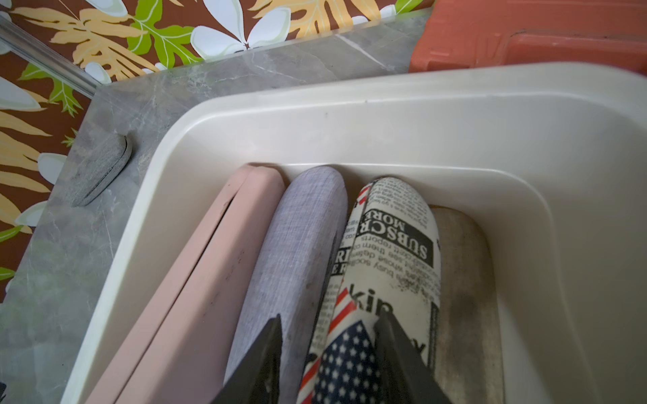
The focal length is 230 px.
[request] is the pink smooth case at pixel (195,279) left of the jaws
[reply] Yes.
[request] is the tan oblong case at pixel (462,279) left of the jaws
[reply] No.
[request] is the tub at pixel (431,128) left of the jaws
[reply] No.
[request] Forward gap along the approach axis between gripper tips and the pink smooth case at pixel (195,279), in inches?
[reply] 1.1 in.
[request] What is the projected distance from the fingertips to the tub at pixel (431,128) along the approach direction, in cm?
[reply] Around 4.6 cm to go.
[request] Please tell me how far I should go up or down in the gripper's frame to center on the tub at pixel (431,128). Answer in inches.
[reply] The TCP, moving up or down in the end effector's frame to center on the tub at pixel (431,128), needs to go 2.7 in up.
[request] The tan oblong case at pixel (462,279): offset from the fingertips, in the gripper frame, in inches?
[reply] The gripper should go 3.6 in right, 0.8 in down and 1.9 in forward.
